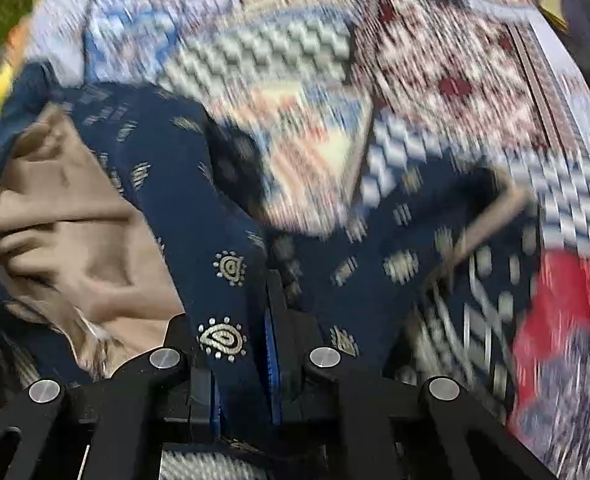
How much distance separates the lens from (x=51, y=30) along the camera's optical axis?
0.41 metres

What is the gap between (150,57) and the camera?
43.9 cm

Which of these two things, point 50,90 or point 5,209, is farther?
point 50,90

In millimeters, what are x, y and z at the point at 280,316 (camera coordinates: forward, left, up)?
(102, 4, -20)

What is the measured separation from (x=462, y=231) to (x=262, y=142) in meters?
0.15

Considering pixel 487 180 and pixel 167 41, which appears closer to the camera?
pixel 487 180

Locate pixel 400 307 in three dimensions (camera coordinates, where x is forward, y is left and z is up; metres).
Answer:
(0.169, -0.048, -0.031)

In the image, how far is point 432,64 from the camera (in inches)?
13.66

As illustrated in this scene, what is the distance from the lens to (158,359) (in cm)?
8.4

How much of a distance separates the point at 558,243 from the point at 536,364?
0.273ft

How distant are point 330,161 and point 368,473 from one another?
210 mm

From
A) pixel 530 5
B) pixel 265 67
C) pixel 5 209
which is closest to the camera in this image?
pixel 5 209

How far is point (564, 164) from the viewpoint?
10.28 inches

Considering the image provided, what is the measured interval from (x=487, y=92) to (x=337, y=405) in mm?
356

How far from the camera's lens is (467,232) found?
0.19 m

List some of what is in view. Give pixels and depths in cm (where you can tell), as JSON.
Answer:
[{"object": "dark bag", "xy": [588, 12]}, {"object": "bedspread", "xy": [466, 75], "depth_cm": 33.8}]

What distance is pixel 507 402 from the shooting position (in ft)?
0.54

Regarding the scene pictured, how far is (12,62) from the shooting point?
1.380 ft
